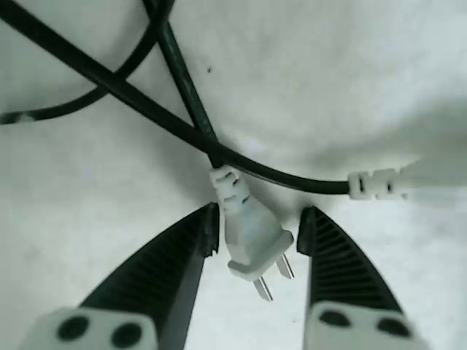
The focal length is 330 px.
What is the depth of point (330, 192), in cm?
10.3
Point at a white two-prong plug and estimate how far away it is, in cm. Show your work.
Position in the image: (251, 238)
Edge pixels: (225, 237), (281, 226)
Size in pixels = √((281 − 225)² + (237 − 226)²) = 57 px
Actual size ≈ 2.0 cm
Depth = focal length × actual size ÷ size in pixels = 330 × 2.0 ÷ 57 = 11.6 cm
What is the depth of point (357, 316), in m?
0.077
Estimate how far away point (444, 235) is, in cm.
11.6
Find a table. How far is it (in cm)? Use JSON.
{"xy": [81, 197], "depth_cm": 12.3}
